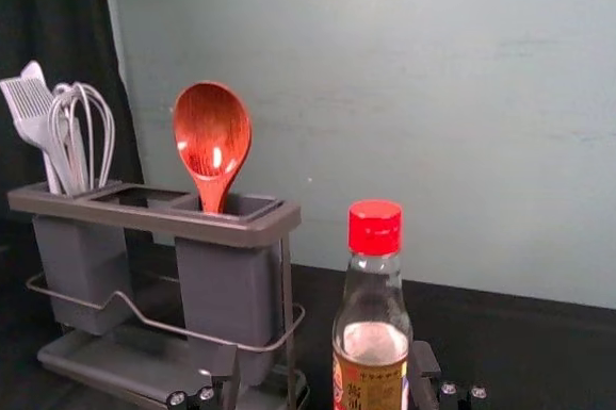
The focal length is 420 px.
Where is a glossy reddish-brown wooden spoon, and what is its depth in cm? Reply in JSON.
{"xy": [213, 134], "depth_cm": 30.4}
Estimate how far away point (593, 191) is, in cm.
67.6
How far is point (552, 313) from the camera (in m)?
0.426
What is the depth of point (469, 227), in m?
0.765
